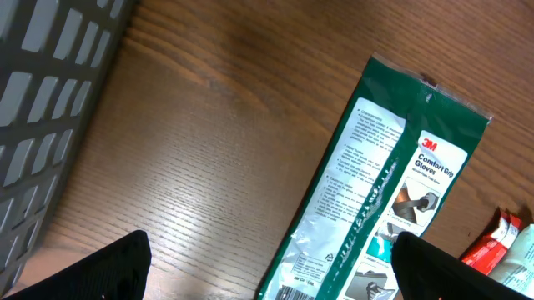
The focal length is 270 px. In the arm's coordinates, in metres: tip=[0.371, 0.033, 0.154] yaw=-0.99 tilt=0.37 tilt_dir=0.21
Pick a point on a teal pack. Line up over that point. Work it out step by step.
Teal pack: at (409, 132)
Going straight down, the gripper lands at: (244, 167)
Error right in the picture: about 0.154 m
Error up in the picture: about 0.034 m
Picture right, in the arm's axes = (cos(yaw), sin(yaw)) = (cos(-0.99), sin(-0.99)) = (0.549, -0.836)
Picture up, in the arm's axes = (-sin(yaw), cos(yaw)) = (0.836, 0.549)
Move = error right * picture right + error up * picture up = 0.154 * (0.549, -0.836) + 0.034 * (0.836, 0.549) = (0.113, -0.110) m
Target = tip + move = (0.371, 0.033) + (0.113, -0.110) = (0.484, -0.077) m
Distance to move = sqrt(0.113^2 + (-0.110)^2) = 0.158 m
Lined up before moving (within 0.02 m)? 0.158 >= 0.02, so no
